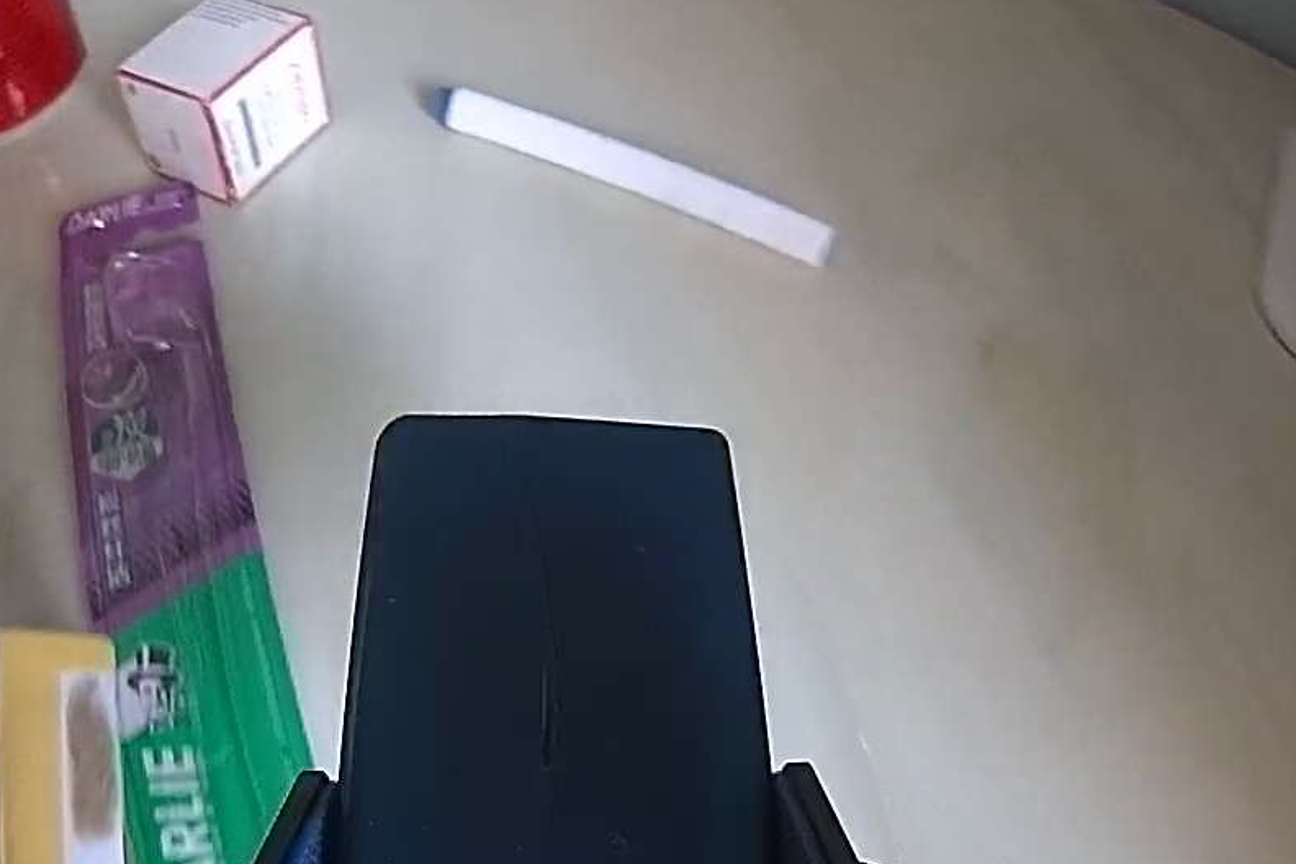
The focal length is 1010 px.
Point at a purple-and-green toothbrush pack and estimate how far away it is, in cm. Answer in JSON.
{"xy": [162, 495], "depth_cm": 21.5}
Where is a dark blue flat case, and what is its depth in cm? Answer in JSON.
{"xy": [553, 740], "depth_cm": 11.4}
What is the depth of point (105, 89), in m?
0.289
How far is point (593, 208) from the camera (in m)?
0.263
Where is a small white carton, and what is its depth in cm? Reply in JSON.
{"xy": [226, 97], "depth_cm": 23.3}
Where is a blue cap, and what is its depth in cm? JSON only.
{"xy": [439, 110], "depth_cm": 28.2}
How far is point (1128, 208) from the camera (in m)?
0.278
